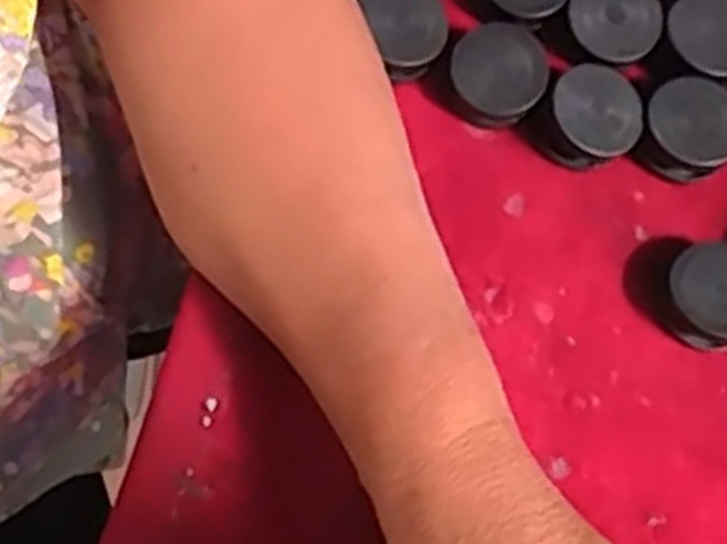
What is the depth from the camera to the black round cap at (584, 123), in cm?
35.8
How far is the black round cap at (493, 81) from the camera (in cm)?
36.3
